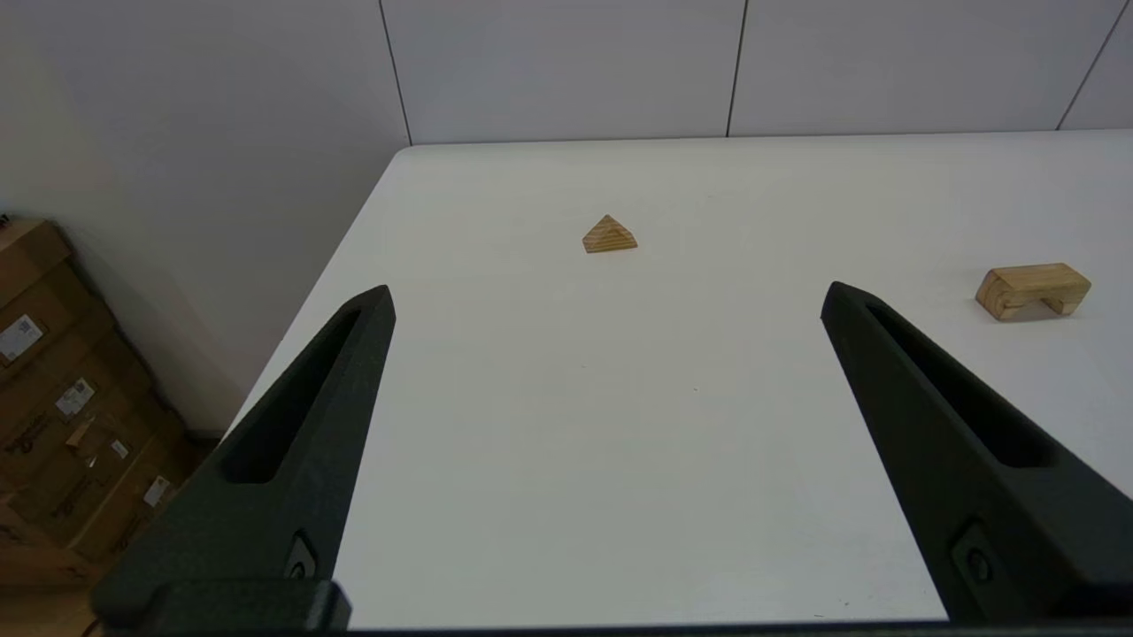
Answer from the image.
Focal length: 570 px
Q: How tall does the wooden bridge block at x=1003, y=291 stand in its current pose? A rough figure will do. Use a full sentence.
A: The wooden bridge block at x=1003, y=291 stands 3 centimeters high.
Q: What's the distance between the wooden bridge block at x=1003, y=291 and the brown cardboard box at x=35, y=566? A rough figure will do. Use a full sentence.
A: As the crow flies, the wooden bridge block at x=1003, y=291 to the brown cardboard box at x=35, y=566 is 142 centimeters.
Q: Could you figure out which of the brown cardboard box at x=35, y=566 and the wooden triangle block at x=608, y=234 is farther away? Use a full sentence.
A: Of the brown cardboard box at x=35, y=566 and the wooden triangle block at x=608, y=234, the more distant from the viewpoint is the brown cardboard box.
